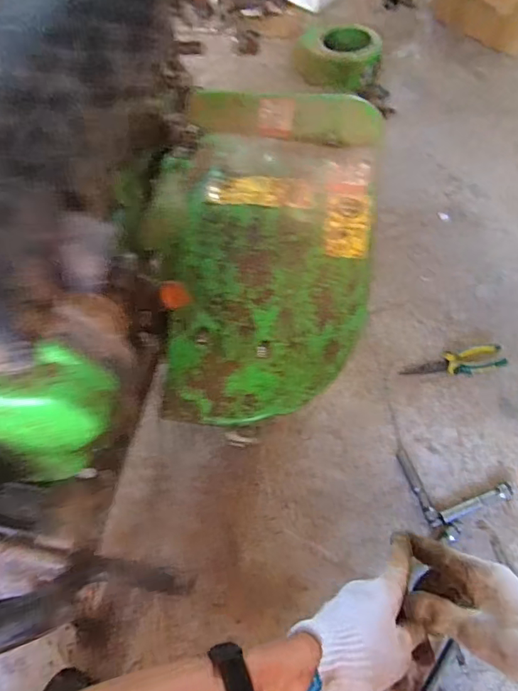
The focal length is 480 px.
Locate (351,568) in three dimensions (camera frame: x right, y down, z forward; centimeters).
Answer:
(15.1, 36.7, 75.9)

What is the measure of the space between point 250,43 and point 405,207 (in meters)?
0.85

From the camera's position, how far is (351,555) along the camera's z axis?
77.3cm

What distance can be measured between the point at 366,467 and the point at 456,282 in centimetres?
50.6

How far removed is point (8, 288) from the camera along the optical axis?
0.19 metres

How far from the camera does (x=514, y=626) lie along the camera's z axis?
38.9 centimetres

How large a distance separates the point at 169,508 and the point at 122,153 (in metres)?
0.68

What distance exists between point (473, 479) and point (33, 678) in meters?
0.78

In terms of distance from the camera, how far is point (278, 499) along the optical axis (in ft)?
2.66

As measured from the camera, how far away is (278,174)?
589 mm

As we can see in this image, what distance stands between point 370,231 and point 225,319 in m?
0.19

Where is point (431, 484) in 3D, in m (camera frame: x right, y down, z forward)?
(0.307, 0.250, 0.831)

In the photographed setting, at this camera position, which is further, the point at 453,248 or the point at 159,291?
the point at 453,248

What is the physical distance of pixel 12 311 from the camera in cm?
19.1

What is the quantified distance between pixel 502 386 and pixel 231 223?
693 millimetres

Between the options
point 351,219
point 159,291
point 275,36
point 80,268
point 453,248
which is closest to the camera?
point 80,268

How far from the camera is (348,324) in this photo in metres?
0.52

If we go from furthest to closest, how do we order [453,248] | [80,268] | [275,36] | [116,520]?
[275,36] → [453,248] → [116,520] → [80,268]

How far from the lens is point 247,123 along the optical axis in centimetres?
68.3

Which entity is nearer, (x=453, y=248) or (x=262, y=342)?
(x=262, y=342)

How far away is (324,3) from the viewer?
1.74 meters

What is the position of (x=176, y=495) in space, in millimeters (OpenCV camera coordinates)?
(-145, 264, 823)

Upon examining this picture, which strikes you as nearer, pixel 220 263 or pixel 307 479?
pixel 220 263
